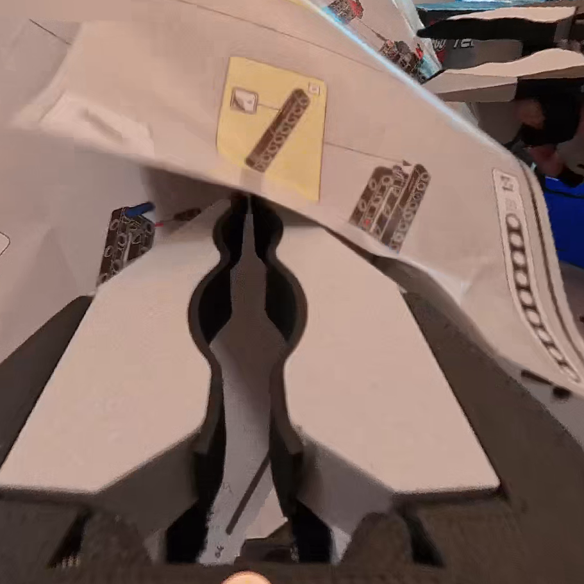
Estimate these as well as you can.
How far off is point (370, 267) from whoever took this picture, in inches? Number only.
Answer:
4.1
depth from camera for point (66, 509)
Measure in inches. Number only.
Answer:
2.4
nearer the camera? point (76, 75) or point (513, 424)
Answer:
point (513, 424)
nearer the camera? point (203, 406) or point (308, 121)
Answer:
point (203, 406)
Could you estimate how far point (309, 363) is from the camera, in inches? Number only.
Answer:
3.3
